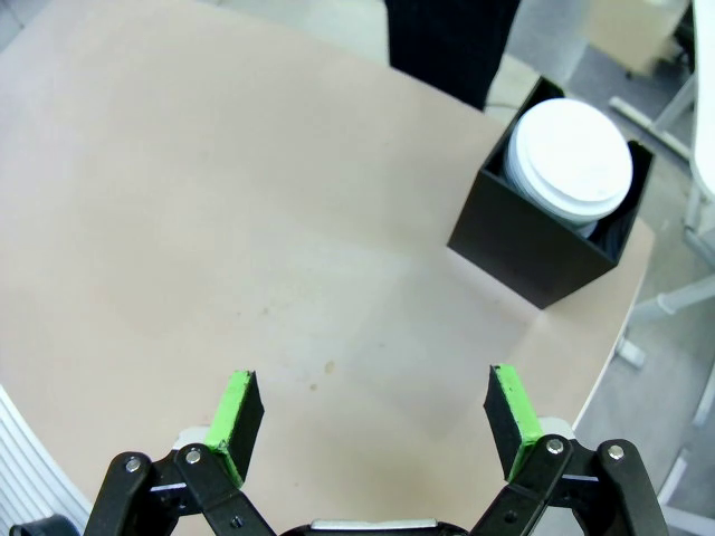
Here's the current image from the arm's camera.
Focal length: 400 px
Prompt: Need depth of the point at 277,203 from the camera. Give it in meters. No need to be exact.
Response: 0.40 m.

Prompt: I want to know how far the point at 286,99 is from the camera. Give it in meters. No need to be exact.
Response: 0.43 m.

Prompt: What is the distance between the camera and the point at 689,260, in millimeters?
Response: 1268 mm.

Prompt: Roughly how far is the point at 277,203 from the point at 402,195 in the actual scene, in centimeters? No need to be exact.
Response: 12 cm.

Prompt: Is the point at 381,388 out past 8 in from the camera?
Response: Yes.

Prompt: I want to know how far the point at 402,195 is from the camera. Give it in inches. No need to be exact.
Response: 16 in.

